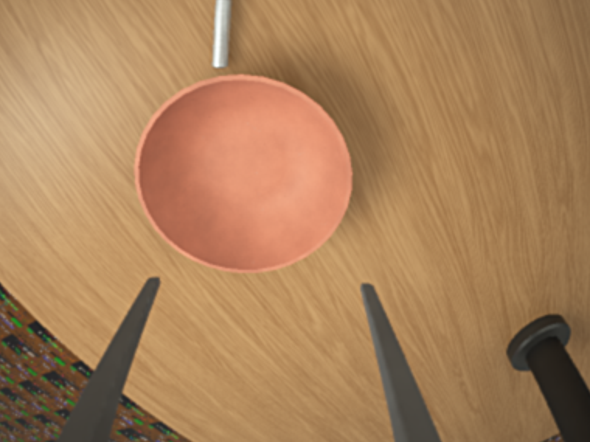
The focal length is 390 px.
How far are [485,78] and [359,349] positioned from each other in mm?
295

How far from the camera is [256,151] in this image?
0.276 m

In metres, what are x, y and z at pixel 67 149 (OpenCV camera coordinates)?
(-0.182, -0.056, 0.271)

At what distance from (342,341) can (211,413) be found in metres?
0.217

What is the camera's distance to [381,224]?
1.041ft

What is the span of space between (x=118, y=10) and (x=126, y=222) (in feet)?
0.564

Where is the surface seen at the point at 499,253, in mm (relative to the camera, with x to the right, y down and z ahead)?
(197, 32, 340)

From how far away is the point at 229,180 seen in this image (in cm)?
28.8

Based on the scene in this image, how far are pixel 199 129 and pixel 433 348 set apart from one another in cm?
33.9

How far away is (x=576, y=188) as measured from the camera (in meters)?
0.305

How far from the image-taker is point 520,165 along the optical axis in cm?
29.2

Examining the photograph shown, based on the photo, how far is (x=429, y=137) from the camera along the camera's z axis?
278 millimetres

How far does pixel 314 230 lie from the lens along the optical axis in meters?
0.282

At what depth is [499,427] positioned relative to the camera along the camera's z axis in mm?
546
